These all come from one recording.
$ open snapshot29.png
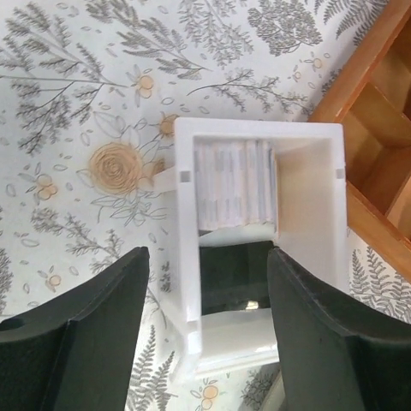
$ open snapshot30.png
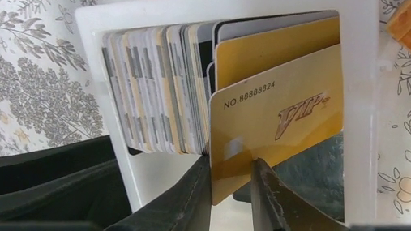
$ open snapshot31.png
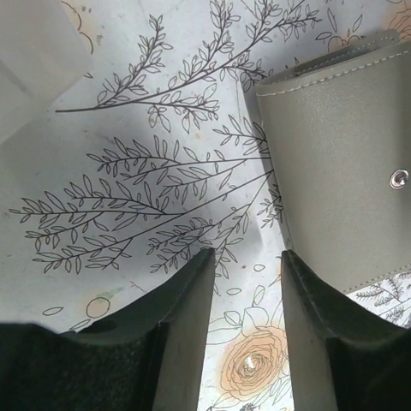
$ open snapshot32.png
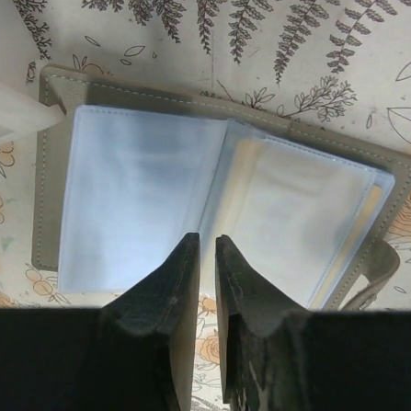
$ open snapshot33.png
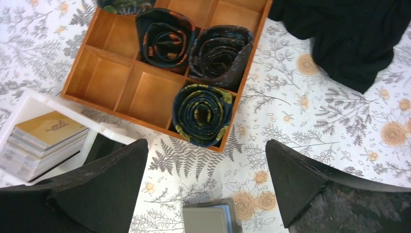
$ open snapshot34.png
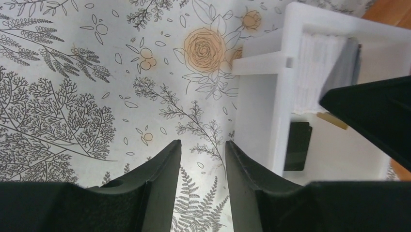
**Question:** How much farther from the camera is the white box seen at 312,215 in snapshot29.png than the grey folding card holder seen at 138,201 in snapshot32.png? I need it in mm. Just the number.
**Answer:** 104

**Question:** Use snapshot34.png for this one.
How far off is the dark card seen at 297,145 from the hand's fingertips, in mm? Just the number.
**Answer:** 134

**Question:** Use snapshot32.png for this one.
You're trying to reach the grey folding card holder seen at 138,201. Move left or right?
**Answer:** left

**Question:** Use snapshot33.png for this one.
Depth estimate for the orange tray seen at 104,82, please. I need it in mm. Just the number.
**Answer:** 362

